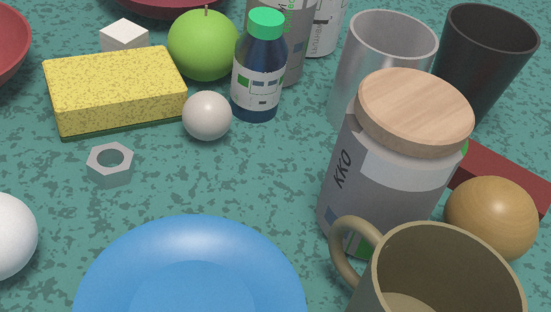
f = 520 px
Distance of the cup near (478, 60) from the lens, in mm? Tell me briefly.
From where the picture was taken, the cup near (478, 60) is about 442 mm away.
Give me the direct distance from the bottle near (258, 67) to the sponge near (114, 92). I need it in mm. Tell me briefly.
Measured point to point, the bottle near (258, 67) and the sponge near (114, 92) are 120 mm apart.
Looking at this photo, what's the depth of the ball near (206, 115), in mm? Tell me briefly.
The z-distance from the camera to the ball near (206, 115) is 420 mm.
